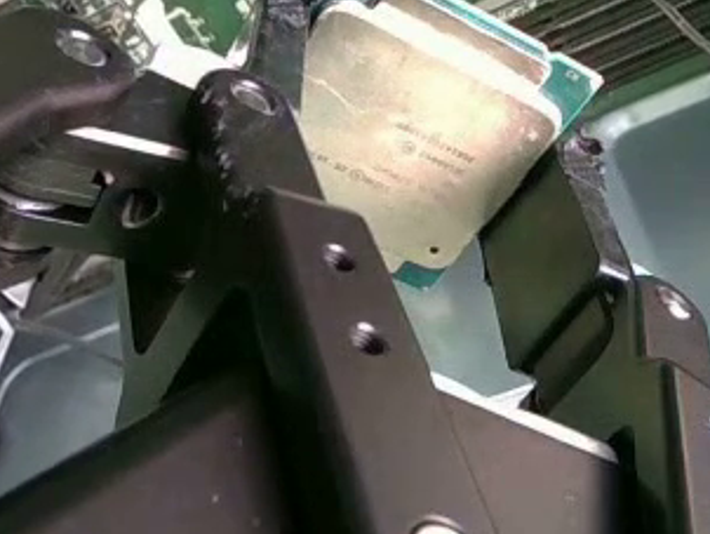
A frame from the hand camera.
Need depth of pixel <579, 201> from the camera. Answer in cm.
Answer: 13.6
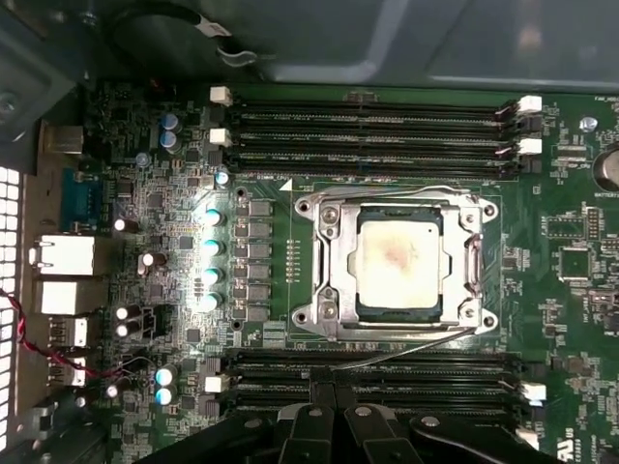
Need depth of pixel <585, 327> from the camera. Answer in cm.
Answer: 19.3
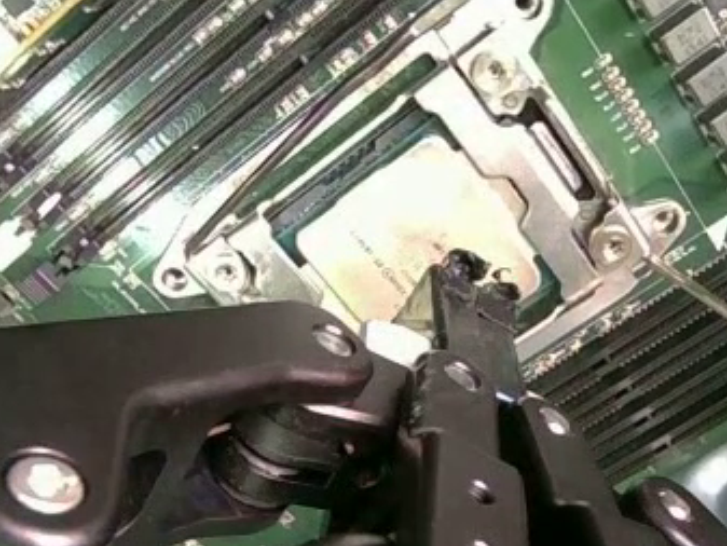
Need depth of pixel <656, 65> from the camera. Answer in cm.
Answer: 17.5
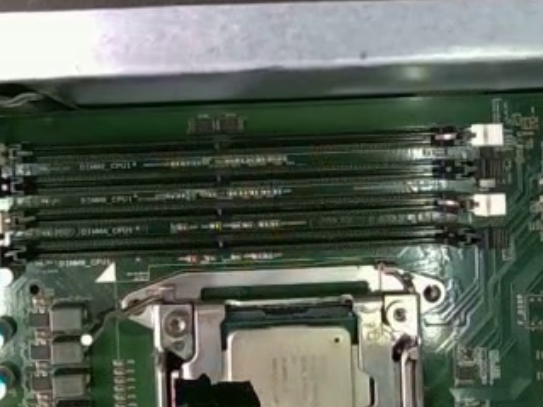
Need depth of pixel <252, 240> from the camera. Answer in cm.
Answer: 21.6
